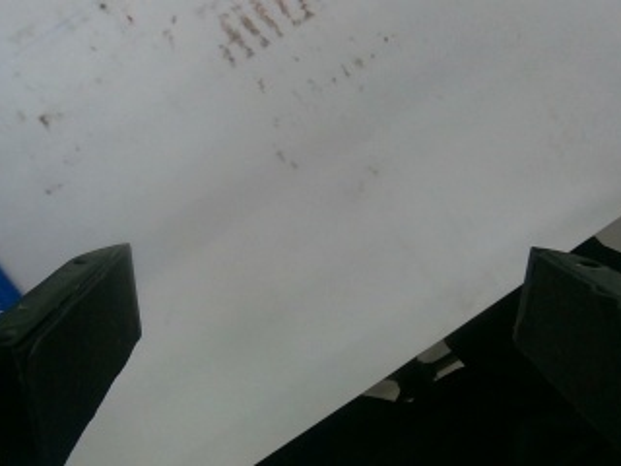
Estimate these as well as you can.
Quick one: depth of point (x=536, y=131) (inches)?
11.3
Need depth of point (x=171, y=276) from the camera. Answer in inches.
10.4
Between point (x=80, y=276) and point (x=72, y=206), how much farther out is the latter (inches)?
6.9
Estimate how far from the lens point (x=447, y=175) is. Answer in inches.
11.1
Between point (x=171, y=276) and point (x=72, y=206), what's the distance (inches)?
2.9
